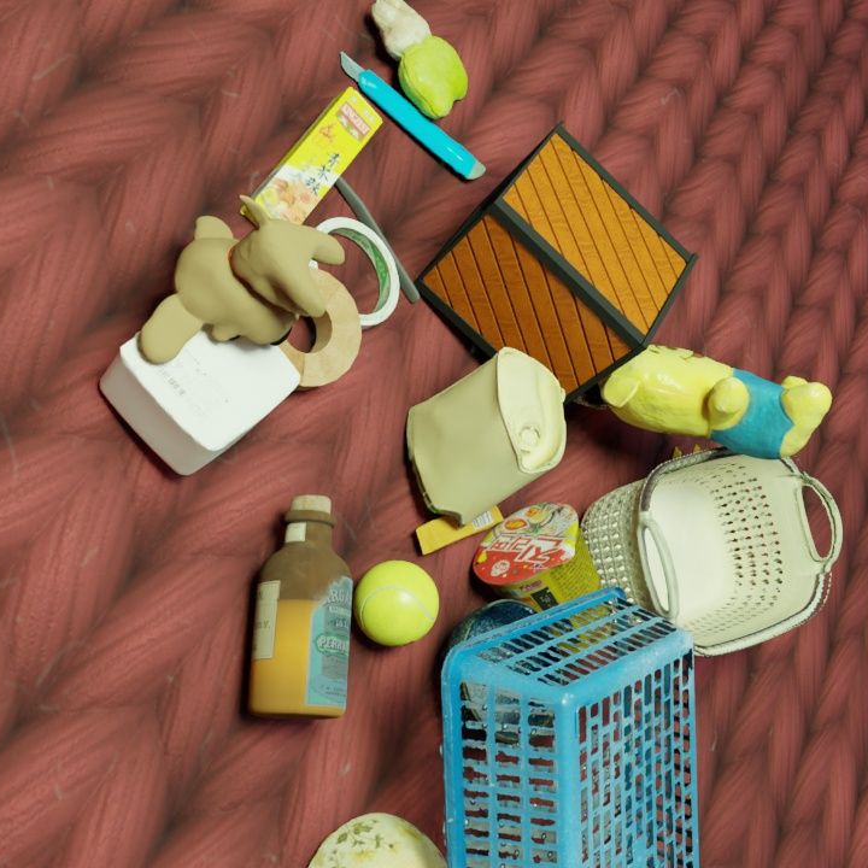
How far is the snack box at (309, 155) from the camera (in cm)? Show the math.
Edges: (364, 97), (270, 215)
Physical span ≈ 12.3 cm
Span in the image = √((364 − 270)² + (215 − 97)²) = 151 px
Focal length ≈ 1110 px
Depth = focal length × physical span / span in the image = 1110 × 12.3 / 151 = 90.4 cm
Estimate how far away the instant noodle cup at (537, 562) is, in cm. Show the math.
Edges: (474, 574), (583, 535)
Physical span ≈ 10.1 cm
Span in the image = √((583 − 474)² + (574 − 535)²) = 116 px
Depth = focal length × physical span / span in the image = 1110 × 10.1 / 116 = 96.6 cm
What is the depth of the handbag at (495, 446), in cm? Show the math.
Edges: (417, 483), (562, 389)
Physical span ≈ 14.3 cm
Span in the image = √((562 − 417)² + (483 − 389)²) = 173 px
Depth = focal length × physical span / span in the image = 1110 × 14.3 / 173 = 91.8 cm
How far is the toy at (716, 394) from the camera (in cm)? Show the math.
Edges: (610, 375), (818, 426)
Physical span ≈ 19.7 cm
Span in the image = √((818 − 610)² + (426 − 375)²) = 214 px
Depth = focal length × physical span / span in the image = 1110 × 19.7 / 214 = 102.2 cm
